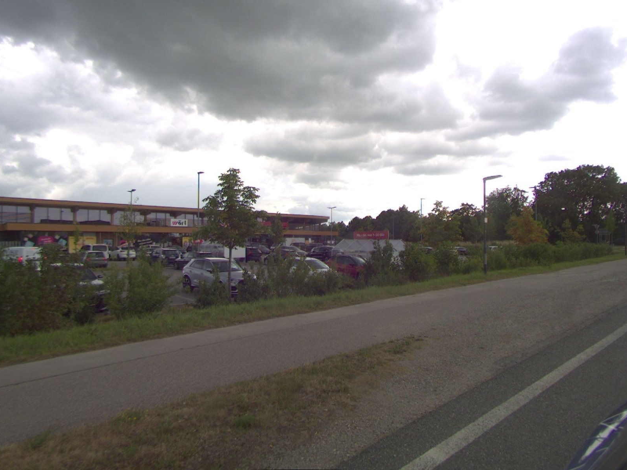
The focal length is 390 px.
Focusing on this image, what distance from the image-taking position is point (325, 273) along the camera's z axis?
533 inches

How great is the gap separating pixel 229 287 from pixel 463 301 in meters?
7.59

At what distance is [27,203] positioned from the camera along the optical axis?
5864cm

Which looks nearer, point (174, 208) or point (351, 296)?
point (351, 296)

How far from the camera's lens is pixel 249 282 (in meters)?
12.5

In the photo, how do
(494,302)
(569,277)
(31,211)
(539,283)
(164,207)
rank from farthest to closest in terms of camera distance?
(164,207)
(31,211)
(569,277)
(539,283)
(494,302)

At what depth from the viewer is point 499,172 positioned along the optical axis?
1606 cm

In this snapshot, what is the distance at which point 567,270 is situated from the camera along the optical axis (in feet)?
62.6

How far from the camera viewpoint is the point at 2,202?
5647 centimetres

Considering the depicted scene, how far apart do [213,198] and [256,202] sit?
58.7 inches

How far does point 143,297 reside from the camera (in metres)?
9.92

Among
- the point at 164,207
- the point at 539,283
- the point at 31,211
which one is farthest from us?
the point at 164,207

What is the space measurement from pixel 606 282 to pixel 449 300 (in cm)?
696

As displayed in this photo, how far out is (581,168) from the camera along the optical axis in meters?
81.5

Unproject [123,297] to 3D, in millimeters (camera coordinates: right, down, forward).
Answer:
(-5240, 1642, 10557)

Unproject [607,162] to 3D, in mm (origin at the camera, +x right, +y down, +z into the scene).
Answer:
(60148, -14300, 81754)

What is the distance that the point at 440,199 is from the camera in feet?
78.8

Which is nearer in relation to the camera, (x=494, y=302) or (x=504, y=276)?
(x=494, y=302)

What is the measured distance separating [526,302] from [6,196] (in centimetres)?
6762

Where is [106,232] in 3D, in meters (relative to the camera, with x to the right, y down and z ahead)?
(-32.40, -0.33, 59.58)

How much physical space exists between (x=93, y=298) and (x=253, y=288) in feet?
15.2

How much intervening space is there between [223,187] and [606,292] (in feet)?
37.7

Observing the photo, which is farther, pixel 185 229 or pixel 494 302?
pixel 185 229
